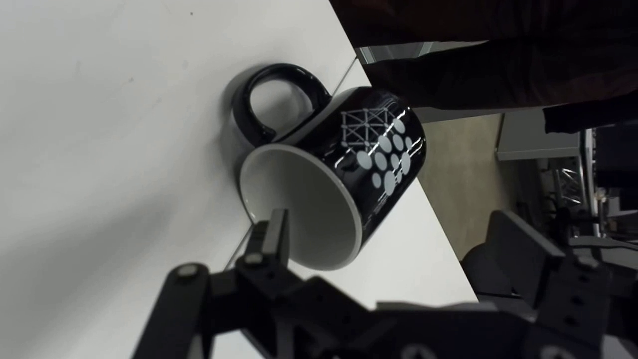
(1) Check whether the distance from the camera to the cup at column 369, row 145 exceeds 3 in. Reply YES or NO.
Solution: YES.
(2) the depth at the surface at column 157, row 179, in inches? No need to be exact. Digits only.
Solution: 7
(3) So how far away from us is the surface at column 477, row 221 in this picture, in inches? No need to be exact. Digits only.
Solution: 128
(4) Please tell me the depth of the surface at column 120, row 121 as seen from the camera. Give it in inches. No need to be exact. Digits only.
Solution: 7
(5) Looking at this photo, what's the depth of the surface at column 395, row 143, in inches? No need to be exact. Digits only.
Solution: 8
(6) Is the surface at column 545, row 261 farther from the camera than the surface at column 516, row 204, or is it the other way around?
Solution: surface at column 516, row 204
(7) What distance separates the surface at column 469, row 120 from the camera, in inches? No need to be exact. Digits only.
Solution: 127
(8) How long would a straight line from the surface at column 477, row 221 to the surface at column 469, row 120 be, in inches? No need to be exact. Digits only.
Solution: 35
